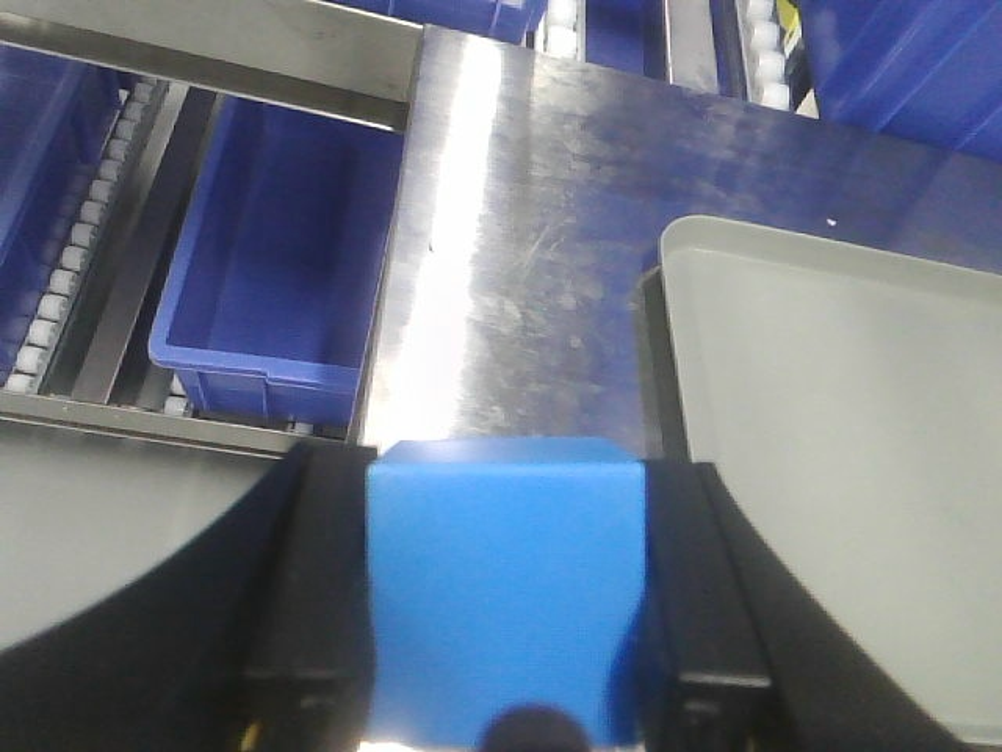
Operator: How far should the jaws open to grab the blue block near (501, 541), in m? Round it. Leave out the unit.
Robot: 0.03
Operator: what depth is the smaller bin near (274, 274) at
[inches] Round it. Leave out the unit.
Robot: 42
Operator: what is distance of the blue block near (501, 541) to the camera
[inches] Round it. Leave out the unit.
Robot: 4
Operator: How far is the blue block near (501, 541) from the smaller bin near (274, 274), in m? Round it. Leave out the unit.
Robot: 1.01
